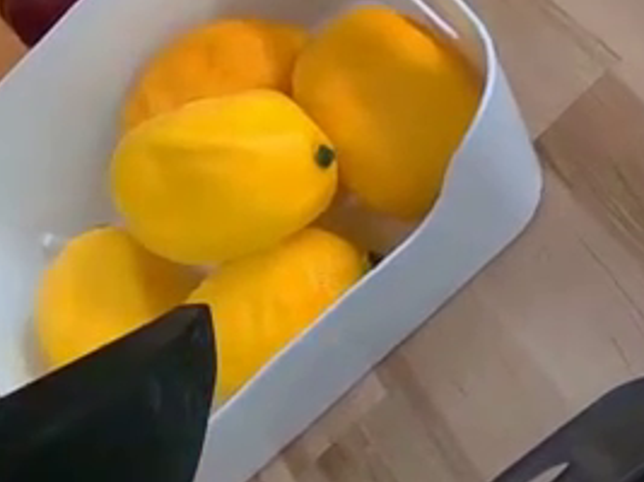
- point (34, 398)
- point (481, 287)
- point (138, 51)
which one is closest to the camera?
point (34, 398)

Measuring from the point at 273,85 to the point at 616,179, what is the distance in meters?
0.115

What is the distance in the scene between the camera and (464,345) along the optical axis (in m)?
0.253

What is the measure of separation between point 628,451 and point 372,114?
0.400 ft

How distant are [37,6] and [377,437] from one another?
0.204 m

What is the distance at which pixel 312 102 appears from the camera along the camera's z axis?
235 mm

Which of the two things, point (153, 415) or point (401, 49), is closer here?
point (153, 415)

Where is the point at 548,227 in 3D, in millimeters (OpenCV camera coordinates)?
(74, -4, 248)

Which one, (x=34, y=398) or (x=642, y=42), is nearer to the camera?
(x=34, y=398)

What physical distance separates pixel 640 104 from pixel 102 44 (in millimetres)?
181

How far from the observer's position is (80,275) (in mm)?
276

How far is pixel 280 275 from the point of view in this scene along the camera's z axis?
0.233 metres

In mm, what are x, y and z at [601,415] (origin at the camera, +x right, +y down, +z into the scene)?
(55, 35, 150)

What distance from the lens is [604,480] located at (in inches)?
8.69

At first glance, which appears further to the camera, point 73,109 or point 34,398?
point 73,109

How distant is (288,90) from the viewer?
0.258 metres

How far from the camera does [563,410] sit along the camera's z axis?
9.13 inches

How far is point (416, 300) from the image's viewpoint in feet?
0.788

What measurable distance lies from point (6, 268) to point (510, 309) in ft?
0.624

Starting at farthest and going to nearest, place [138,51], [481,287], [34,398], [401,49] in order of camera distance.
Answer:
[138,51] → [481,287] → [401,49] → [34,398]

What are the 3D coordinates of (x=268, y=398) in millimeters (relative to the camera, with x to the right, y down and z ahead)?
(-14, 45, 234)

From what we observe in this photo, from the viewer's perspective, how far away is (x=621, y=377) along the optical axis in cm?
22.6

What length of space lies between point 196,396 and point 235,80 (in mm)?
173
